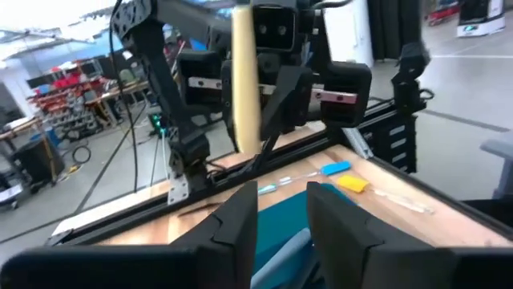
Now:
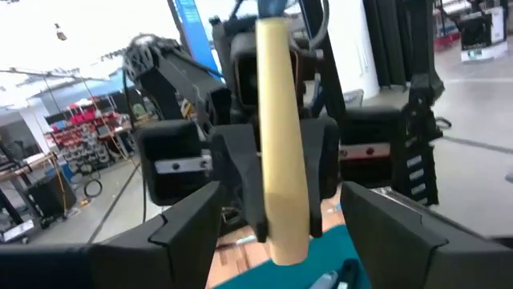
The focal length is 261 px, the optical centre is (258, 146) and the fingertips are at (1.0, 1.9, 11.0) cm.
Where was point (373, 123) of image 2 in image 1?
[347, 76]
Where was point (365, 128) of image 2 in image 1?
[341, 80]
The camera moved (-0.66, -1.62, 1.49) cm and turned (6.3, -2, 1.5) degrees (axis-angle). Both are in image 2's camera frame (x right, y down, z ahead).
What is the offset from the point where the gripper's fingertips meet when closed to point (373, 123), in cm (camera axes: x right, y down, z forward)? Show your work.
Match in image 1: (347, 76)
Lens distortion: small
Without the rotation = (347, 76) rotated by (-6.3, 2, -1.5) degrees = (354, 103)
Shift in y = 103 - 123 = -20 px
Pixels from centre = 103 - 146 = -43 px
Depth = (focal length × move down - pixels from centre × move ahead) / shift = (261 × (-1.62) - (-43) × 1.49) / (-20) = (-422.82 - (-64.07)) / (-20) = -358.75 / (-20) = 17.9 cm
Right of the camera = (x - centre x) × depth / focal length = (373 - 258) × 17.9 / 261 = 7.9 cm
Down from the camera = (y - centre y) × depth / focal length = (123 - 146) × 17.9 / 261 = -1.6 cm
From the fingertips = (right, down, depth) - fingertips = (7.9, -1.6, 17.9) - (1.0, 1.9, 11.0) = (6.9, -3.5, 6.9) cm
Would the fingertips close on that exact spot? no
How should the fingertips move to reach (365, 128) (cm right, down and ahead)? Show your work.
Match in image 1: (341, 80)
Lens distortion: small
Without the rotation = (341, 80) rotated by (-6.3, 2, -1.5) degrees = (348, 107)
Shift in y = 107 - 128 = -21 px
Pixels from centre = 107 - 146 = -39 px
Depth = (focal length × move down - pixels from centre × move ahead) / shift = (261 × (-1.62) - (-39) × 1.49) / (-21) = (-422.82 - (-58.11)) / (-21) = -364.71 / (-21) = 17.4 cm
Right of the camera = (x - centre x) × depth / focal length = (365 - 258) × 17.4 / 261 = 7.1 cm
Down from the camera = (y - centre y) × depth / focal length = (128 - 146) × 17.4 / 261 = -1.2 cm
From the fingertips = (right, down, depth) - fingertips = (7.1, -1.2, 17.4) - (1.0, 1.9, 11.0) = (6.1, -3.1, 6.4) cm
Would the fingertips close on that exact spot? no
